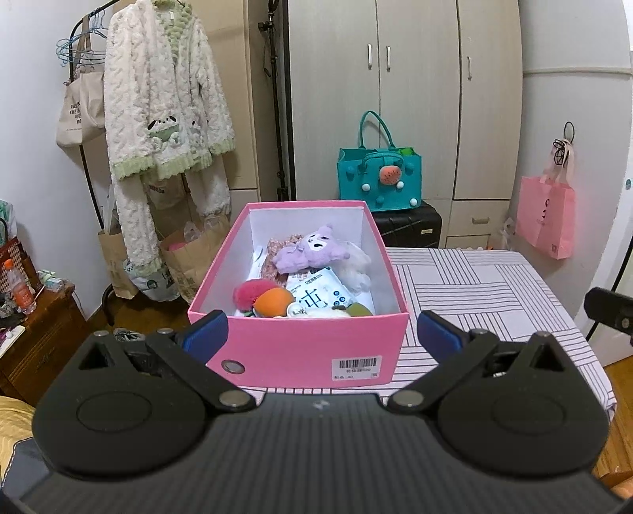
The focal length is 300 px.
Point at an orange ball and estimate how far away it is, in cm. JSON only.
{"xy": [271, 301], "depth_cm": 35.0}
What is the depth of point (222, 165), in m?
1.22
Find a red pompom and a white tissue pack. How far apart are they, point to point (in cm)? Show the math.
Red pompom: pixel (247, 291), depth ≈ 39.6 cm
White tissue pack: pixel (317, 295), depth ≈ 39.3 cm
Offset in the image plane ≈ 9.5 cm
Depth offset = 39.6 - 39.3 = 0.3 cm
Distance = √(offset in the image plane² + depth offset²) = √(9.5² + 0.3²) = 9.5 cm
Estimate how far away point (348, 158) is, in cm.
105.6
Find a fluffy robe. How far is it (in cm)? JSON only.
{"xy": [162, 103], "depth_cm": 74.7}
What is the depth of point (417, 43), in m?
0.91
